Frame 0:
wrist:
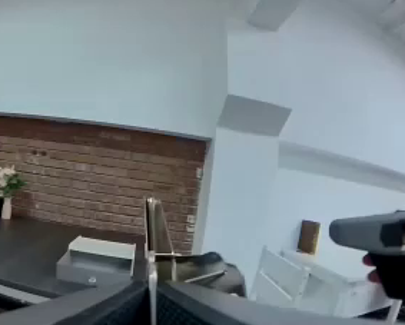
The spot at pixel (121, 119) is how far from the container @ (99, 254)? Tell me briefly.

It's about 0.8m.

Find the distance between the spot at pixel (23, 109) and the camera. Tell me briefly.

Maybe 1.0m.

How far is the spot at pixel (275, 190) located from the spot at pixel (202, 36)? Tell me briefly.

About 1.2m, straight-line.

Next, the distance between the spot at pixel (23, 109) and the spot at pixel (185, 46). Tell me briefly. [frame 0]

Approximately 1.1m.

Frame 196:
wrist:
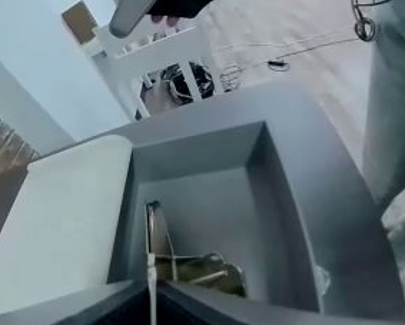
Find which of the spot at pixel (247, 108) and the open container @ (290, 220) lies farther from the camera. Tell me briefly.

The spot at pixel (247, 108) is more distant.

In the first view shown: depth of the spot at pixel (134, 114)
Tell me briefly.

Roughly 1.2m from the viewpoint.

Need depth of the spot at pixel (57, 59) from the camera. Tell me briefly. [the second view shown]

I'd estimate 0.6m.

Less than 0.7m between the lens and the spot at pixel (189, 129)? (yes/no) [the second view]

Yes

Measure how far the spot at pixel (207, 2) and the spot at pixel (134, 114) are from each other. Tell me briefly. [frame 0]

~1.0m

